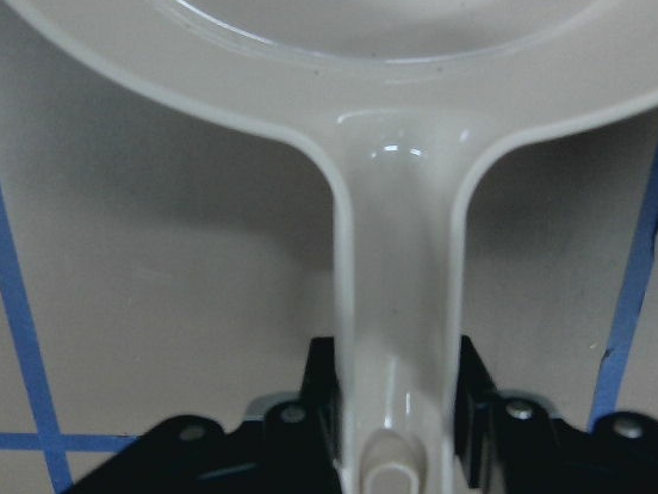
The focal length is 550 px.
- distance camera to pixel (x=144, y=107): 192 mm
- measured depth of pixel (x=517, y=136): 137 mm
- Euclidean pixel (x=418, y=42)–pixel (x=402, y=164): 44 mm
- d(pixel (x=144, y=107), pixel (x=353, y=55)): 74 mm
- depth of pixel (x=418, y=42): 175 mm
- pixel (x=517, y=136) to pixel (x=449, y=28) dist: 56 mm
